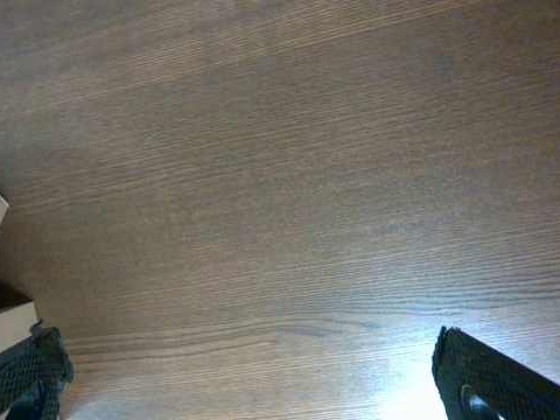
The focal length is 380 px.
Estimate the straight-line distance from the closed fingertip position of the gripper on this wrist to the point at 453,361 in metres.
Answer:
0.047

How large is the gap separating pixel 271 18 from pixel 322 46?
56 mm

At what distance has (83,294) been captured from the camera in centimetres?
37.6

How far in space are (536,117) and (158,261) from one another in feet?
1.236

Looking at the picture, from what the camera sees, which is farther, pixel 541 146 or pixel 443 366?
pixel 541 146

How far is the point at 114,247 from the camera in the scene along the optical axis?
373 mm

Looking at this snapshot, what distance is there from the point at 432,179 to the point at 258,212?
164mm

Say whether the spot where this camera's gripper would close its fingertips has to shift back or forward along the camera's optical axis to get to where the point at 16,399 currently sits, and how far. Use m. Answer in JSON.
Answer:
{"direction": "back", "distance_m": 0.023}

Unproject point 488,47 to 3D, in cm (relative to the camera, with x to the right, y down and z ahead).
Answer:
(18.7, -14.7, 35.2)

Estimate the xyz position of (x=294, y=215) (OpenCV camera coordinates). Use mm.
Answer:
(13, 5, 365)

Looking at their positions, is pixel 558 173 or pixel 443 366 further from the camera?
pixel 558 173

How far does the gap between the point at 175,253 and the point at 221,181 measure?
85 millimetres

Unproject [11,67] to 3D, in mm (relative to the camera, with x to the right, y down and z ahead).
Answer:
(-280, -149, 371)

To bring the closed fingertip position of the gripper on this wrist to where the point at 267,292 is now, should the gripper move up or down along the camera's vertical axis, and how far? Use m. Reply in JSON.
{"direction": "down", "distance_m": 0.045}

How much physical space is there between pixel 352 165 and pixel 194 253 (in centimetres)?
17.5

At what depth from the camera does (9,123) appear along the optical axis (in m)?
0.373

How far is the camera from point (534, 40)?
350mm

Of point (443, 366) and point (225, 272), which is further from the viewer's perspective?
point (225, 272)

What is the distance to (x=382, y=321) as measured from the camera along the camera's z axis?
36.5 centimetres

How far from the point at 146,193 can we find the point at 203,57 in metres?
0.144

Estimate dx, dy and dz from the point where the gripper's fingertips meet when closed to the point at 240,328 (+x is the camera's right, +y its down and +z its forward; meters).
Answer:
(-0.032, 0.082, 0.276)

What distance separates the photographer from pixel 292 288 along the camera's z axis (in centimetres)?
36.7

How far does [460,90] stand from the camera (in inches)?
13.97

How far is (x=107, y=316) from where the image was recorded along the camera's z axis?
0.376m

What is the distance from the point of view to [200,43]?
362 mm
